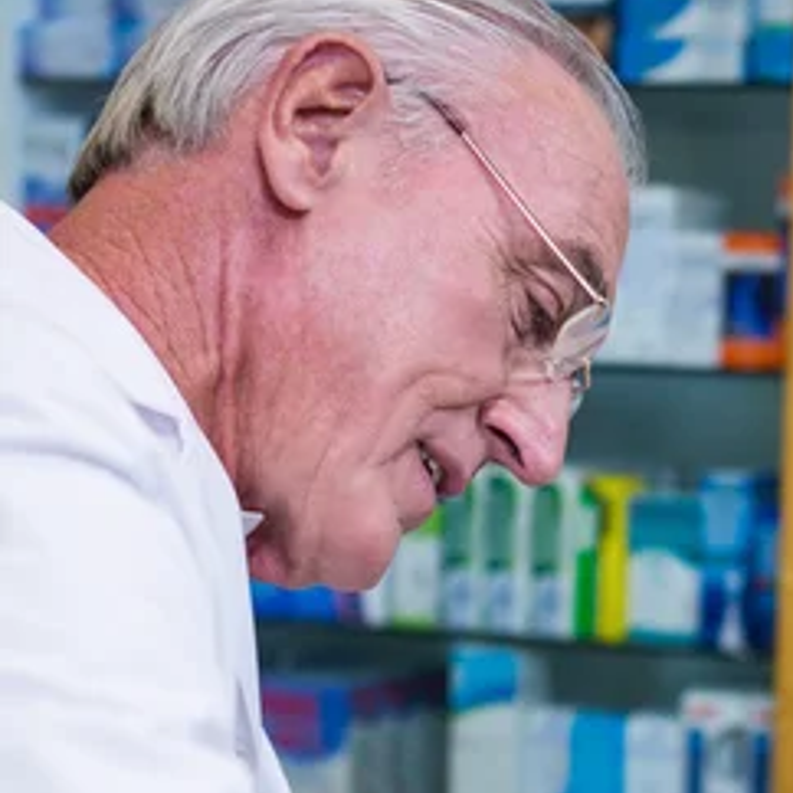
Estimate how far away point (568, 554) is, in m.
3.418
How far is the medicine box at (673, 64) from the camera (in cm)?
333.0
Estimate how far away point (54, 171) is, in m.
3.547
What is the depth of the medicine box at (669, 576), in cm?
338.7
